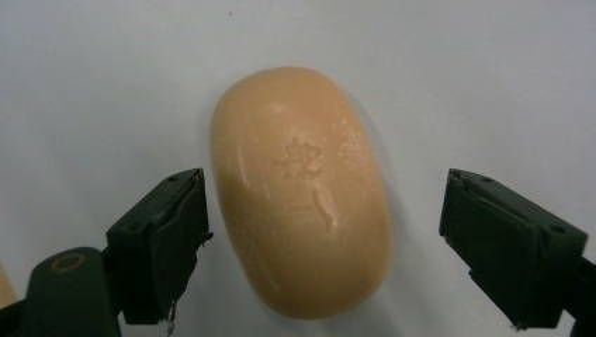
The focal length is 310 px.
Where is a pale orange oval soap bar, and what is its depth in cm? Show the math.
Pixel: (301, 193)
Edge pixels: (265, 70), (335, 313)
Span in pixels = √((335 − 265)² + (313 − 70)²) = 253 px
Physical span ≈ 8.9 cm
Distance = focal length × physical span ÷ span in pixels = 310 × 8.9 ÷ 253 = 10.9 cm
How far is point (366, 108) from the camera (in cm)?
13.3
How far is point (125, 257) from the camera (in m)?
0.063
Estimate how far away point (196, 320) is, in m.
0.121
